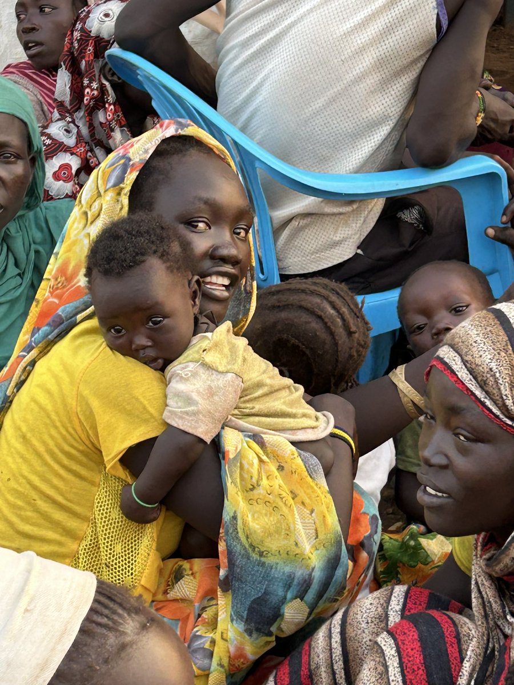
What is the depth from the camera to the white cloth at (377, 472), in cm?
272.1
